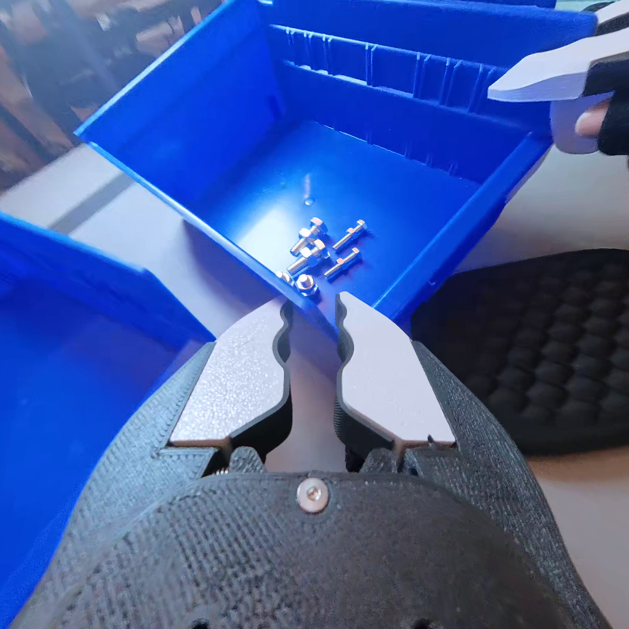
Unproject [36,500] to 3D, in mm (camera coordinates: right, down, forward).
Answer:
(-186, 124, 176)

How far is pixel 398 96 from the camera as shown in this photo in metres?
0.220

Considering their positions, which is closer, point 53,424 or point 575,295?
point 575,295

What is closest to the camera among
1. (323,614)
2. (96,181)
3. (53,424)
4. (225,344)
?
(323,614)

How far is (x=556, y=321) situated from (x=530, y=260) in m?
0.054

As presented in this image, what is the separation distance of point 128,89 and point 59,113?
169.2cm

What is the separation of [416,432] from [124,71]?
2282 mm

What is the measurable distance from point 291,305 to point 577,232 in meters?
0.269

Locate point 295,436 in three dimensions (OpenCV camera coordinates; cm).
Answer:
(-1.2, 8.2, 17.7)

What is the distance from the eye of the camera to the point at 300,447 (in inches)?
6.81

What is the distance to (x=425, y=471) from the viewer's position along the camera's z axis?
5.7 cm

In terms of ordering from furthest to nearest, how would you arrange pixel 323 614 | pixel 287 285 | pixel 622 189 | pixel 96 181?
1. pixel 96 181
2. pixel 622 189
3. pixel 287 285
4. pixel 323 614

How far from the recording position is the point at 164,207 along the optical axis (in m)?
0.326

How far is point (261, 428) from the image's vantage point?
6.8 cm

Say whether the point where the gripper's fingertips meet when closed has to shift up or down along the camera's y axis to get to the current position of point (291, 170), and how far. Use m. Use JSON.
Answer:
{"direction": "up", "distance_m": 0.146}

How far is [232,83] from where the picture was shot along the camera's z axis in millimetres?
273

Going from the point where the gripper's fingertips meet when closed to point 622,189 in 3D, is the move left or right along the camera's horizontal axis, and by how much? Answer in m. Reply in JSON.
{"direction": "right", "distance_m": 0.289}

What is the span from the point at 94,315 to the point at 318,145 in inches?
11.29

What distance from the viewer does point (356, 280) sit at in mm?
218

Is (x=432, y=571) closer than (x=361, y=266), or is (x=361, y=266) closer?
(x=432, y=571)

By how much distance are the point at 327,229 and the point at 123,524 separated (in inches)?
9.06

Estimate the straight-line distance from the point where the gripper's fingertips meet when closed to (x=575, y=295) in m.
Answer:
0.182

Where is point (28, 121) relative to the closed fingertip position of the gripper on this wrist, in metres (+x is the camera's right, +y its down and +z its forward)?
(-1.577, -1.059, 1.314)

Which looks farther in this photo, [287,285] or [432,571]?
[287,285]

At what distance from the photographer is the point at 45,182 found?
1.300 ft

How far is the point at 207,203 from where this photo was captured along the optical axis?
29.8 cm

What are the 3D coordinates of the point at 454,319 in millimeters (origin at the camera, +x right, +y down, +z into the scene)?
(97, 4, 183)
